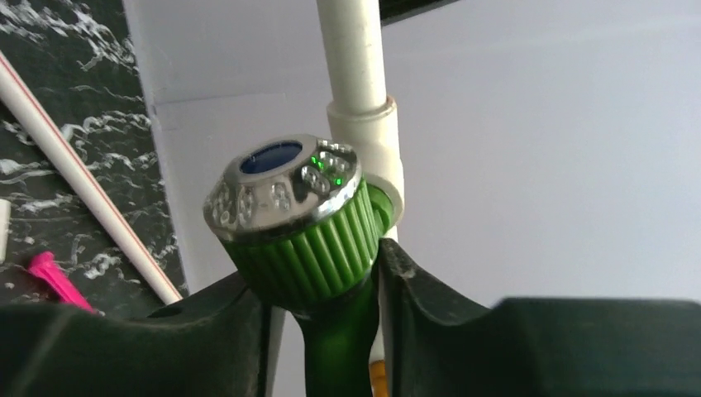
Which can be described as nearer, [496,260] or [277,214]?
[277,214]

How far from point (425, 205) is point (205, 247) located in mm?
413

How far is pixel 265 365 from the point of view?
0.10 metres

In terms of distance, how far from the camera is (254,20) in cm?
57.3

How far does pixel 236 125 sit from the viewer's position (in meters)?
0.61

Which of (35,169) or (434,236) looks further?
(434,236)

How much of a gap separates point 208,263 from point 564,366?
715 millimetres

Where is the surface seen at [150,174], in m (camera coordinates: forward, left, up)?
(0.588, 0.332, 0.046)

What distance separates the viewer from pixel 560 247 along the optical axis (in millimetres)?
629

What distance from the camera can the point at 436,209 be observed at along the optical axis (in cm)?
62.9

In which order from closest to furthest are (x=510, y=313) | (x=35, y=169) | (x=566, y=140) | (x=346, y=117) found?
1. (x=510, y=313)
2. (x=346, y=117)
3. (x=35, y=169)
4. (x=566, y=140)

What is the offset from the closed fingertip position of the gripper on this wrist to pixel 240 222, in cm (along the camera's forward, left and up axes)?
(-7.6, 1.5, 1.4)

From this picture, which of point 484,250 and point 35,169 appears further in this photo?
point 484,250

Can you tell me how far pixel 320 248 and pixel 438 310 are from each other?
0.03 meters

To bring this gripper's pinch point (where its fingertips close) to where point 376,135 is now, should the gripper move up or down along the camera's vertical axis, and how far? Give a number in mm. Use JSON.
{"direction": "up", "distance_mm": 48}

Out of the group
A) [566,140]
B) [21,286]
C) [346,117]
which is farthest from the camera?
[566,140]

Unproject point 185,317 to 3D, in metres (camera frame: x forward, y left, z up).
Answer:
(0.065, 0.030, -0.021)

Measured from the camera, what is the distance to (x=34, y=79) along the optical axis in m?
0.40

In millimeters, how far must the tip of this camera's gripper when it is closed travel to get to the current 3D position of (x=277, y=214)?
78

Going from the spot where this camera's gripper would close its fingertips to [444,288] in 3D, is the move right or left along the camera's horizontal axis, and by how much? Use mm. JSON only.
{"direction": "right", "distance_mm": 31}

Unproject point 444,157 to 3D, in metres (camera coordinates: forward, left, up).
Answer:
(0.606, -0.157, 0.075)

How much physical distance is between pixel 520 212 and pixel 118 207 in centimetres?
63.7

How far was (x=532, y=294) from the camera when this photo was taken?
2.150 ft

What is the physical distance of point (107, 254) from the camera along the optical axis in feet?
1.58

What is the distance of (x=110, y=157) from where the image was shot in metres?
0.50

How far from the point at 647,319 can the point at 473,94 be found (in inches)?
23.60

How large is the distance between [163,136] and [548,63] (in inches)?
25.50
